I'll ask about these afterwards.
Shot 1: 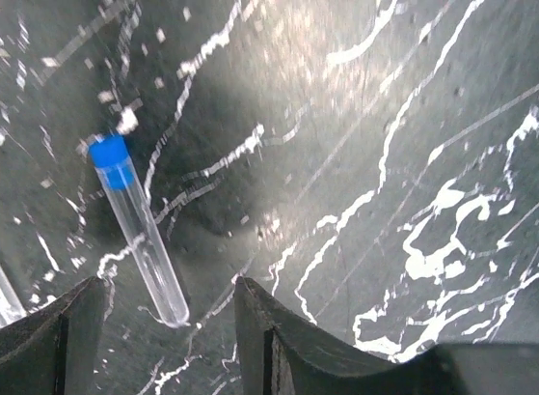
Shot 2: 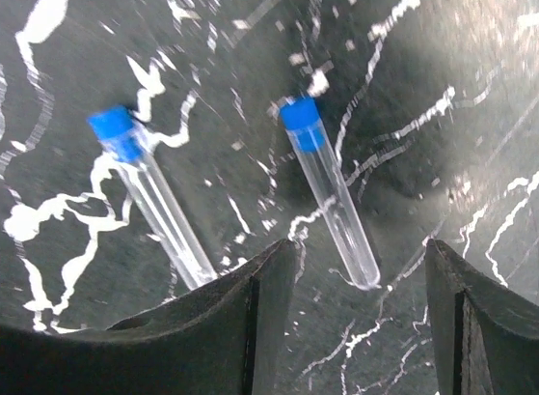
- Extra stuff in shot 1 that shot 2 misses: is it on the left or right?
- Right.
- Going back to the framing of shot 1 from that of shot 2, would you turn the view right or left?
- Right.
